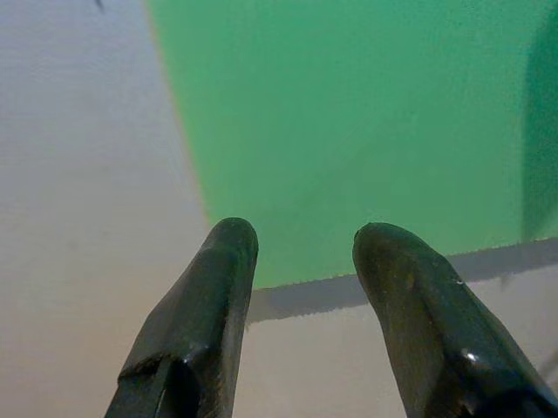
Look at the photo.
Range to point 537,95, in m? Approx. 0.211 meters
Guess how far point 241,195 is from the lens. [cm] Approx. 22.6 centimeters
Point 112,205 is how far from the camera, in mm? Approx. 232 millimeters
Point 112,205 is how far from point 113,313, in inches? Approx. 4.1 inches
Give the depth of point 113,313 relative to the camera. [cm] Approx. 28.5 centimeters
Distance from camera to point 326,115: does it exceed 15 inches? No
